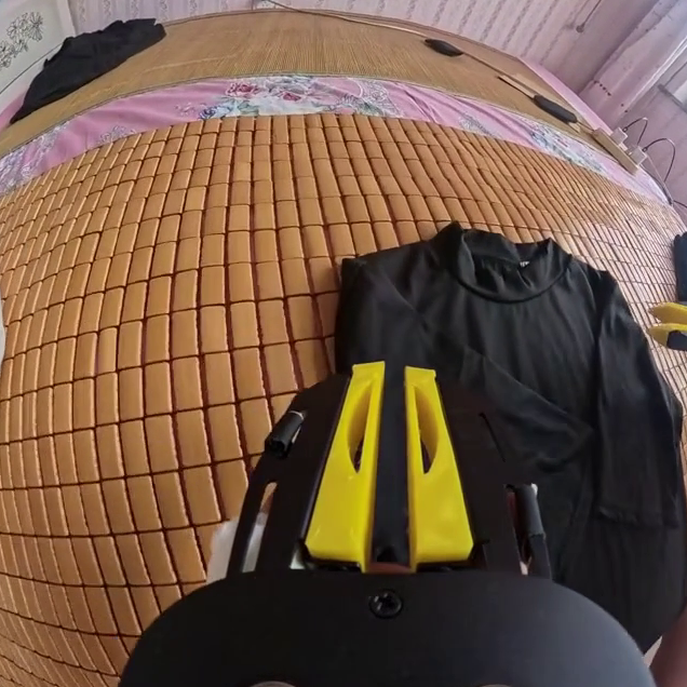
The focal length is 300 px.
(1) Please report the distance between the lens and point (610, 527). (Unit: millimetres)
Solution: Looks like 216 mm.
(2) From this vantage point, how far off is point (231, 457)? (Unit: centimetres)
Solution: Close to 22.2 cm.
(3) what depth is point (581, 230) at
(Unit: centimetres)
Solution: Maybe 41.5 cm.
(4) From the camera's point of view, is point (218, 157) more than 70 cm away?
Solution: no
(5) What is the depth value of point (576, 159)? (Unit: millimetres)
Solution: Roughly 564 mm.
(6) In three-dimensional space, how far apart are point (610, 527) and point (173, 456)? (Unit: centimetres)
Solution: Best guess: 45.4 cm.
